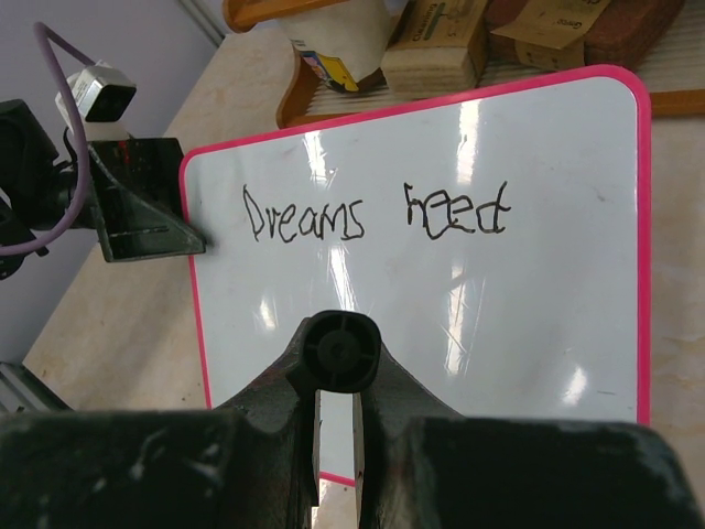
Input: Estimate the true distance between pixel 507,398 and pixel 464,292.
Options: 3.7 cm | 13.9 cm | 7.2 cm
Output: 7.2 cm
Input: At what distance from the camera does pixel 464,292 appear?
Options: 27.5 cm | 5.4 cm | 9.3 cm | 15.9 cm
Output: 27.5 cm
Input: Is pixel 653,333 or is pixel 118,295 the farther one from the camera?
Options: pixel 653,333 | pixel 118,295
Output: pixel 118,295
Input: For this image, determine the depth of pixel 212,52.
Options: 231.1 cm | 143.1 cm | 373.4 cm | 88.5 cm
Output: 88.5 cm
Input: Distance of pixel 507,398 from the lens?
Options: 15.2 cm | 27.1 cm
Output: 27.1 cm
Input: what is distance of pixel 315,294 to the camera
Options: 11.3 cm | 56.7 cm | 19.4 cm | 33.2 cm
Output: 33.2 cm
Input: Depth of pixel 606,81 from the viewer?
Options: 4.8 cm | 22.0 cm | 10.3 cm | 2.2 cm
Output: 22.0 cm
